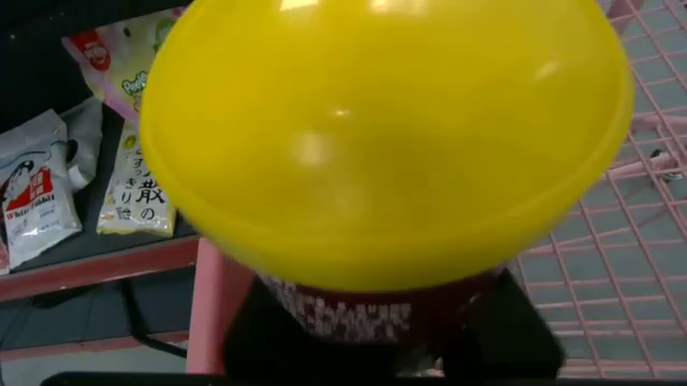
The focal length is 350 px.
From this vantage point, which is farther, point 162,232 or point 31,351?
point 31,351

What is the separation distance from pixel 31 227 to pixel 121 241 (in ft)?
0.529

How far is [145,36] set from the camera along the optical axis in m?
0.314

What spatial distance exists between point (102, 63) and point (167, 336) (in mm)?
736

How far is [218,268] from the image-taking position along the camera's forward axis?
0.488 ft

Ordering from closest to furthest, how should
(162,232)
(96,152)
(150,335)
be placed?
(162,232), (96,152), (150,335)

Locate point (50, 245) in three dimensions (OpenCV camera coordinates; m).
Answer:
(-0.413, 0.073, 0.510)

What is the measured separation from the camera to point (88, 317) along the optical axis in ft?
3.128

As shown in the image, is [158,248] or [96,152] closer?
[158,248]

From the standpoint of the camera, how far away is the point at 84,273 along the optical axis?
51.2cm

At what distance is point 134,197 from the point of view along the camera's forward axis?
0.466m

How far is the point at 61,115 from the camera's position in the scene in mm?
613

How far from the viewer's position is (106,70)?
13.70 inches

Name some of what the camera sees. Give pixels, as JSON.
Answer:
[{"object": "red can", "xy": [365, 311]}, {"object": "yellow lid", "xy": [388, 139]}]

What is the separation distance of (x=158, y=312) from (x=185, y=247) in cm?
56.1

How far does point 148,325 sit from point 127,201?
56.1cm

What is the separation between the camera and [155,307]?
35.31 inches

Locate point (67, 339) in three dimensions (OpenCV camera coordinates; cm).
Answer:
(-72.9, 38.7, 95.5)
